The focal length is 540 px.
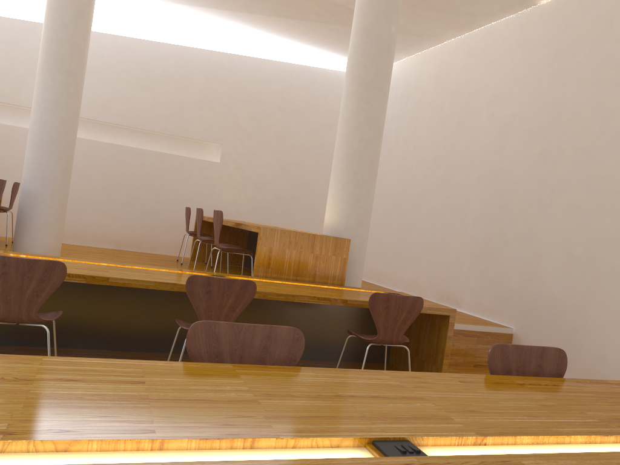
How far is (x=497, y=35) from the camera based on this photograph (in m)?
5.74

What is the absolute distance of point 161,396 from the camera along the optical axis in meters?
1.22

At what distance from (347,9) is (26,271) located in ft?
16.0

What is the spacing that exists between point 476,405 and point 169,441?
889 millimetres

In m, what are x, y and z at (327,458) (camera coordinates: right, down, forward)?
(0.03, 0.45, 1.07)

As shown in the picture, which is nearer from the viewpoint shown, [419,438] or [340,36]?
[419,438]

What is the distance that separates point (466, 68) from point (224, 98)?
330 centimetres

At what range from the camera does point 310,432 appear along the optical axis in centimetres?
113

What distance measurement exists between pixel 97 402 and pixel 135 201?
6419 mm

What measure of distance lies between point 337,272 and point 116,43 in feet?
15.6

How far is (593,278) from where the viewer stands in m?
4.25

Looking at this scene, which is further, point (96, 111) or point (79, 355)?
point (96, 111)

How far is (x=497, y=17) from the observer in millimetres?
5671

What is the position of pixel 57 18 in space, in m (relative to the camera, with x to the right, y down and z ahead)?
(-2.39, -2.02, 5.07)

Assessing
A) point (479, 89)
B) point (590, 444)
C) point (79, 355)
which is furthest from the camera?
point (479, 89)

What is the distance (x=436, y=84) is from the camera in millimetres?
6726

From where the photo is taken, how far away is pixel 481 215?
5.60 meters

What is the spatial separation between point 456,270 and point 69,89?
14.3 ft

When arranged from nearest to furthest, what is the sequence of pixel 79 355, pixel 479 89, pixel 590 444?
pixel 590 444
pixel 79 355
pixel 479 89

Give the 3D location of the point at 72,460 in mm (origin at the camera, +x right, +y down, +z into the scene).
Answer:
(-402, 387, 911)

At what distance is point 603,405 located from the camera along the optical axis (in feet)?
5.56

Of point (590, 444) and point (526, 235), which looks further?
point (526, 235)

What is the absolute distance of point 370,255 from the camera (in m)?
7.79
